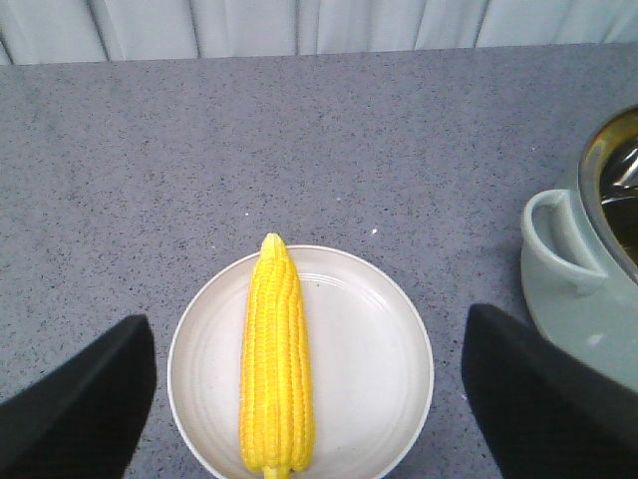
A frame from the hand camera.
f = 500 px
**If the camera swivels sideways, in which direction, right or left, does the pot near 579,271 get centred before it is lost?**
right

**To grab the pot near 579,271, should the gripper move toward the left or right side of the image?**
right

